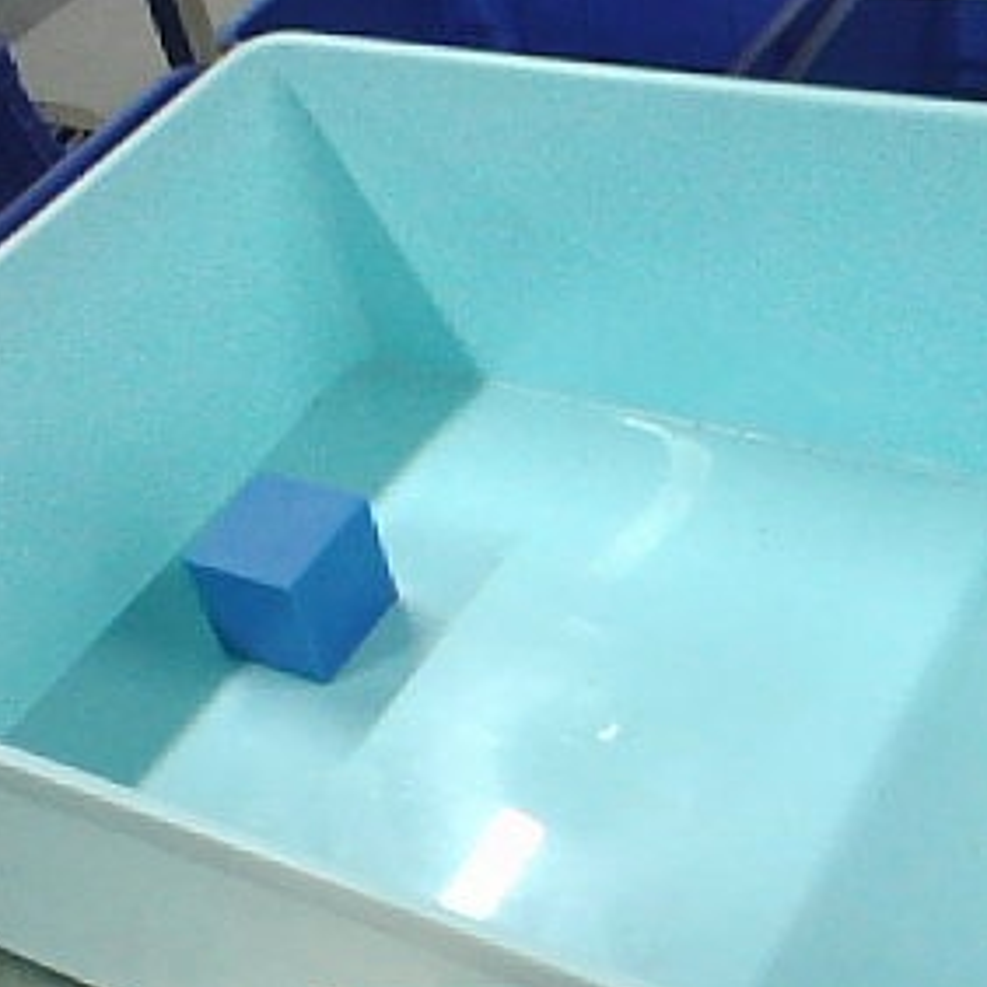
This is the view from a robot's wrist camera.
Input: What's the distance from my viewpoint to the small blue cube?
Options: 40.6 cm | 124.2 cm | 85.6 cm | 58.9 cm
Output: 40.6 cm
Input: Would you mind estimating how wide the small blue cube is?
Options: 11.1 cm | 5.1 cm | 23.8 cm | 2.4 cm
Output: 5.1 cm
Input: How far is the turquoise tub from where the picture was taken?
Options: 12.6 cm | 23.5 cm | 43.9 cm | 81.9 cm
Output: 43.9 cm
